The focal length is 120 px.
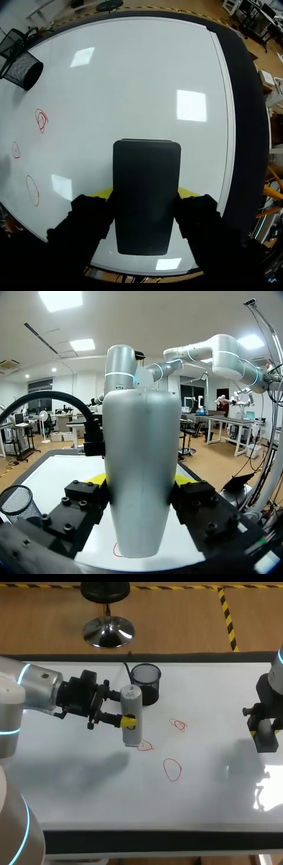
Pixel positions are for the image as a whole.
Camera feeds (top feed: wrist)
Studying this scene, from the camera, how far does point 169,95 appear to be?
16.9 centimetres

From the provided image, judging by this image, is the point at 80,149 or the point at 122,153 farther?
the point at 80,149

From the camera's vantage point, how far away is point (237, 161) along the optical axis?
15.8cm

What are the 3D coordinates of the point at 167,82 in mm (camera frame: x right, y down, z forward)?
(40, -89, 170)

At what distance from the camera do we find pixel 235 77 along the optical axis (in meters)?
0.17

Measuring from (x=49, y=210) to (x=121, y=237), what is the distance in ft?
0.65

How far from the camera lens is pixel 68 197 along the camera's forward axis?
6.66 inches

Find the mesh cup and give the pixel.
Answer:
[24,69]

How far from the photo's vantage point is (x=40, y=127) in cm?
17.9

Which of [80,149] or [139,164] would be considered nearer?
[139,164]

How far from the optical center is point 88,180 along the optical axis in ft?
0.55

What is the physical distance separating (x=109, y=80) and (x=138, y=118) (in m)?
0.08

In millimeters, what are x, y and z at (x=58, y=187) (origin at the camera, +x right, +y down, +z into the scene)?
(-145, 80, 171)

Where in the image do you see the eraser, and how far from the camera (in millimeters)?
(145,189), 86 millimeters

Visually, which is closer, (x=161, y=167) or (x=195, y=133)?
(x=161, y=167)

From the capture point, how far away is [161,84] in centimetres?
17.1

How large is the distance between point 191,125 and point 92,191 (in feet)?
0.58

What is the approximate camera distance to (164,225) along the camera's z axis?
86 millimetres

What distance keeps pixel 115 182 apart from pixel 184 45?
0.818 ft
